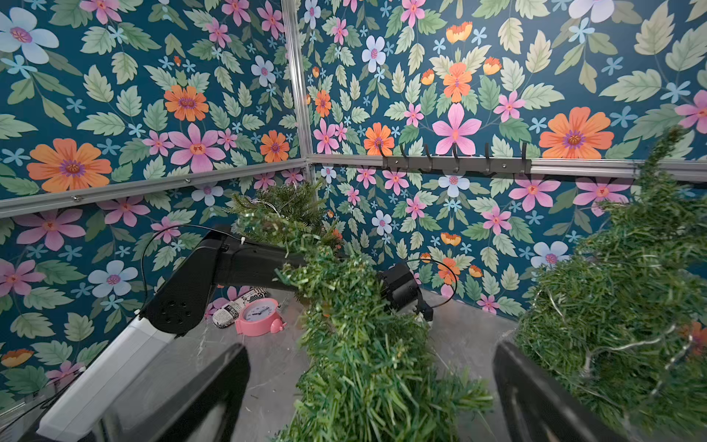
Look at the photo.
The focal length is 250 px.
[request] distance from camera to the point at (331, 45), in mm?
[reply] 815
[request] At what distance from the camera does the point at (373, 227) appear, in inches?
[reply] 36.3
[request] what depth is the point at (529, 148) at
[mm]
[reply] 567
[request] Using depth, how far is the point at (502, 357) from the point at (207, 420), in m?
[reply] 0.099
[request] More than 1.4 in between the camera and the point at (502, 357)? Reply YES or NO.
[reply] YES
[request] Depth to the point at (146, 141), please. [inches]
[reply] 24.9
